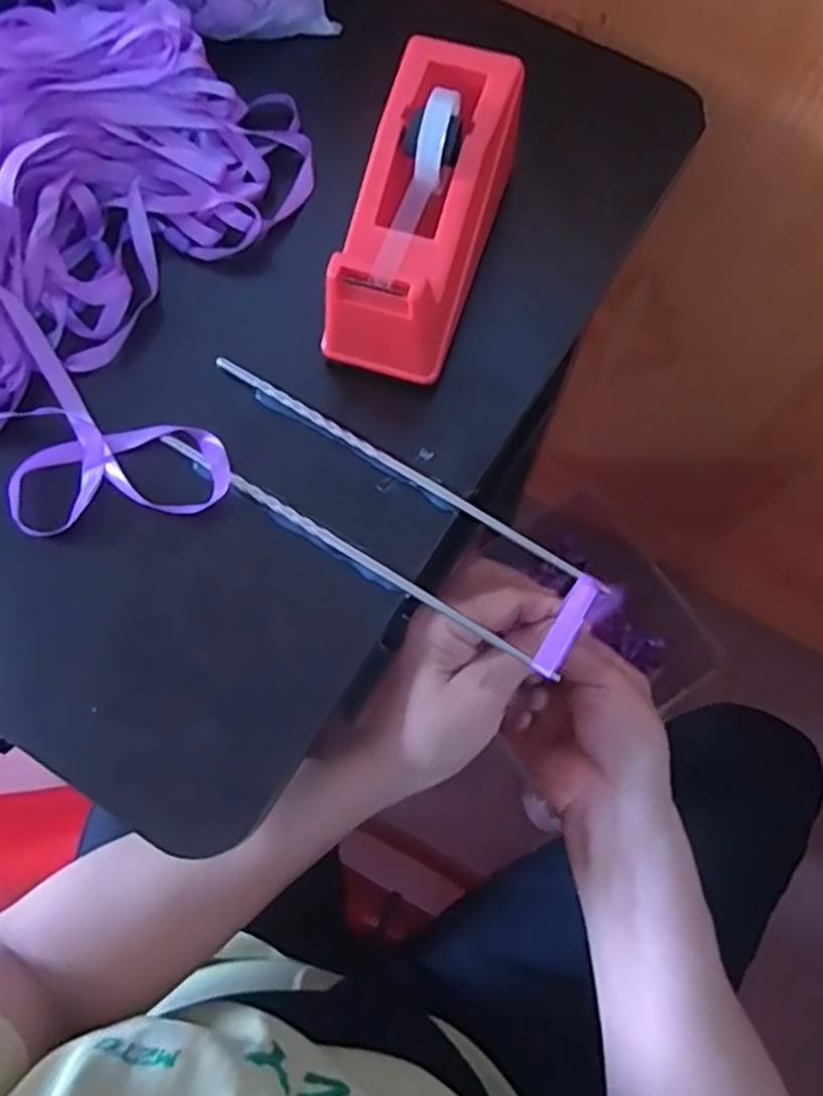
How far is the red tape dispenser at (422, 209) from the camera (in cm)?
36.3
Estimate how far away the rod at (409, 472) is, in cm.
36.3
